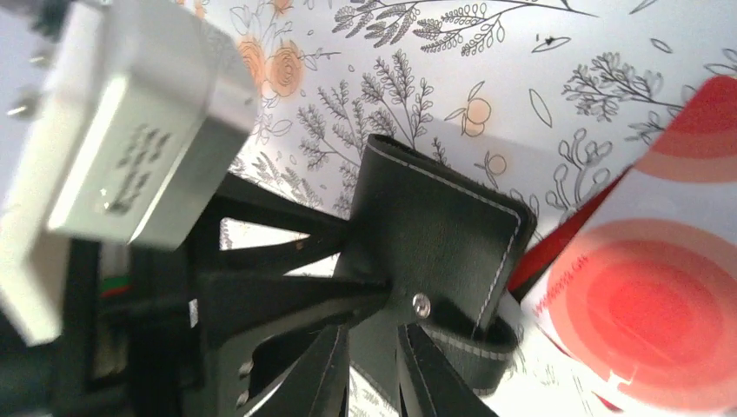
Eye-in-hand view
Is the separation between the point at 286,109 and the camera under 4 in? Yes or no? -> no
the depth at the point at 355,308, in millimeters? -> 144
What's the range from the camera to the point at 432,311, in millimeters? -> 137
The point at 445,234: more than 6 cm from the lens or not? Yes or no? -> yes
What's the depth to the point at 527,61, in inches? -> 4.7
